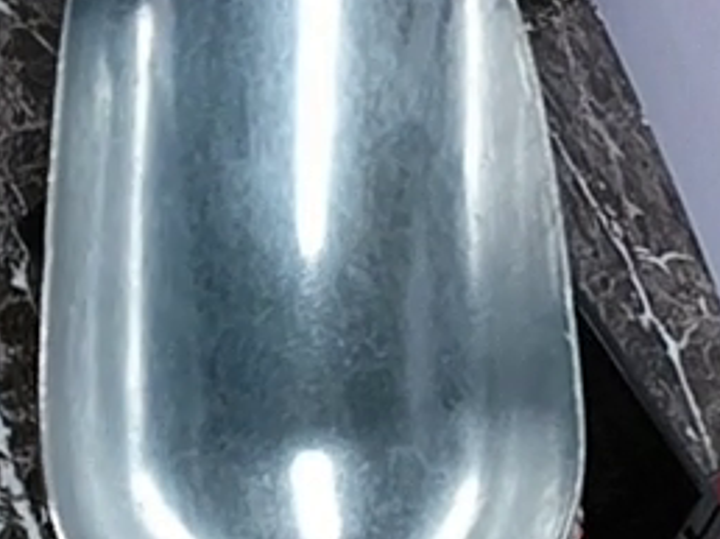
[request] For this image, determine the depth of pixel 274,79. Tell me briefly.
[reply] The distance between the lens and pixel 274,79 is 118 millimeters.
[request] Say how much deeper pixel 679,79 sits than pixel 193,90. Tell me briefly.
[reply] From the camera, pixel 679,79 is more distant than pixel 193,90 by 614 millimeters.
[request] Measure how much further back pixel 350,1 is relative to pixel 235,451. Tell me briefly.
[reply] Pixel 350,1 is farther from the camera than pixel 235,451 by 22 millimeters.
